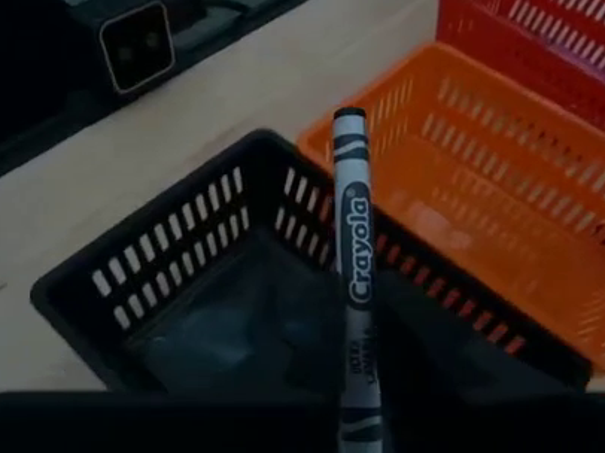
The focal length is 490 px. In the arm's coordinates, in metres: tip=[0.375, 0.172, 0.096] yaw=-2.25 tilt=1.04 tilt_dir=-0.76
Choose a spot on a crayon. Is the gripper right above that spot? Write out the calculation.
Crayon: pixel (352, 276)
Spot straight below the gripper: (357, 292)
Offset right in the image ≈ -0.003 m
Offset up in the image ≈ -0.001 m
Image right, in the arm's axes = (cos(yaw), sin(yaw)) = (cos(-2.25), sin(-2.25)) = (-0.628, -0.778)
Image up, in the arm's axes = (-sin(yaw), cos(yaw)) = (0.778, -0.628)
Move = offset right × image right + offset up × image up = -0.003 × (-0.628, -0.778) + (-0.001) × (0.778, -0.628) = (0.001, 0.003) m
Target = tip + move = (0.375, 0.172) + (0.001, 0.003) = (0.376, 0.175) m
Length of the move = √(0.001² + 0.003²) = 0.003 m
Lined up (within 0.02 m)? 0.003 < 0.02, so yes
